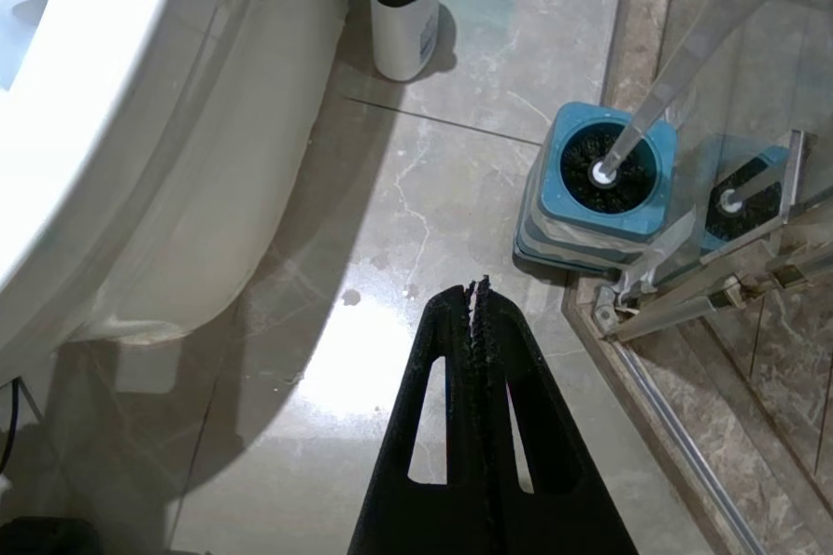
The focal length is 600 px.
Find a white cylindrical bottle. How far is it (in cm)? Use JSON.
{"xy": [409, 38], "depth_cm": 59.0}
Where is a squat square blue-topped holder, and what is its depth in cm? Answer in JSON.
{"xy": [633, 225], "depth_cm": 47.1}
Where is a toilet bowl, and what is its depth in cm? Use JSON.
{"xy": [60, 138], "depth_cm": 24.3}
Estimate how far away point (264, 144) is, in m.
0.549
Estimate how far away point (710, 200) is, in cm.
40.0
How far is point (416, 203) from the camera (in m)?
0.649
